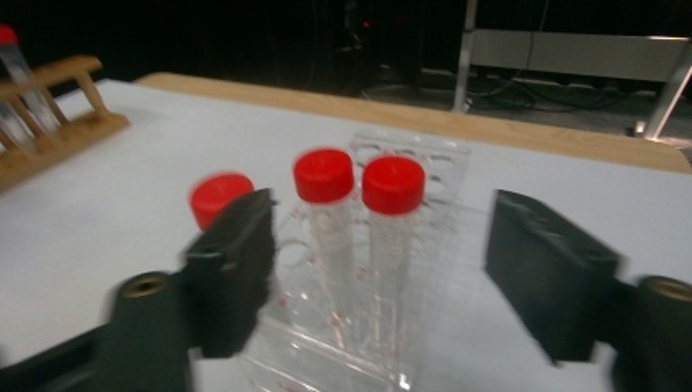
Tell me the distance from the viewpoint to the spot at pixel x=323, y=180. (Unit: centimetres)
11.4 cm.

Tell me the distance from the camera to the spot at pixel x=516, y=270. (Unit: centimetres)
8.3 cm.

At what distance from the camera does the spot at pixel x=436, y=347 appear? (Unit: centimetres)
19.8 cm.

